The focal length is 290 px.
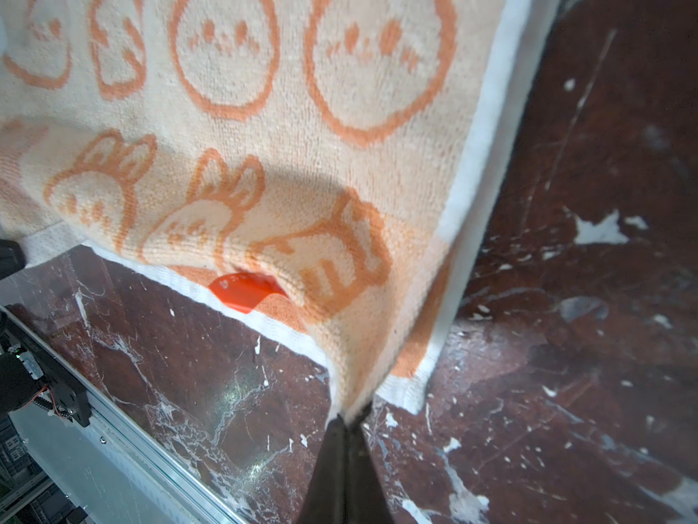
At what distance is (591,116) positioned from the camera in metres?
0.078

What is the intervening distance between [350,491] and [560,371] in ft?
0.268

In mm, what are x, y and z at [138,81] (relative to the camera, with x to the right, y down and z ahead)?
(-94, -75, 128)

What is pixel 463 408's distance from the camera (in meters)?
0.124

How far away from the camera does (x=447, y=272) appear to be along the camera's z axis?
104 millimetres

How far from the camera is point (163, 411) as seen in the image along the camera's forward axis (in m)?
0.258

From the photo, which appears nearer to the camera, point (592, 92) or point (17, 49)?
point (592, 92)

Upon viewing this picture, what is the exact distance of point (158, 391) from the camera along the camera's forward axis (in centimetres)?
25.1

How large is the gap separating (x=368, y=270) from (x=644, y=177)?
76 millimetres

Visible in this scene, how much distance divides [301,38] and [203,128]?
0.054m

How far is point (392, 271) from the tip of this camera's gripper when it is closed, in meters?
0.052

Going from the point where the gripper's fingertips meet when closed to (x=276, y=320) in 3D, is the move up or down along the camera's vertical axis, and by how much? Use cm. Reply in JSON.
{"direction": "up", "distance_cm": 2.3}

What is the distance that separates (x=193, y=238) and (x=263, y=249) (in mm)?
32

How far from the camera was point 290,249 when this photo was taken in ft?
0.338

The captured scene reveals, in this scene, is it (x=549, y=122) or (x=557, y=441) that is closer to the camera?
(x=549, y=122)

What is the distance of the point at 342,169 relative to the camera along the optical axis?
10.3cm

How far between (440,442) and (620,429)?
6.4cm

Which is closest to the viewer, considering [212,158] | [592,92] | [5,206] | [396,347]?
[592,92]

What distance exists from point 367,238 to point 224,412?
182 millimetres

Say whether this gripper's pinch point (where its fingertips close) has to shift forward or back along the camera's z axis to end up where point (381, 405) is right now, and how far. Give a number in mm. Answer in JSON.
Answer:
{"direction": "forward", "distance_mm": 49}

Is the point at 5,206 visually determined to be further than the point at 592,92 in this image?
Yes

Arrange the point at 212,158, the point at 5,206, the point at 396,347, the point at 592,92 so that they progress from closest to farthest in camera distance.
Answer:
the point at 592,92 → the point at 396,347 → the point at 212,158 → the point at 5,206

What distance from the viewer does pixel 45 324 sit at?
32.4 cm

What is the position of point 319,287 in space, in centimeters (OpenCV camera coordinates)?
(-1.0, 0.8, 9.8)

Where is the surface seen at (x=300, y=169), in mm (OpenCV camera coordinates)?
(-18, -32, 110)

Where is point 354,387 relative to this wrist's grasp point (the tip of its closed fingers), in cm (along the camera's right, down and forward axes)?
(0.6, -1.3, 0.2)

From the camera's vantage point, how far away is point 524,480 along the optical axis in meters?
0.122
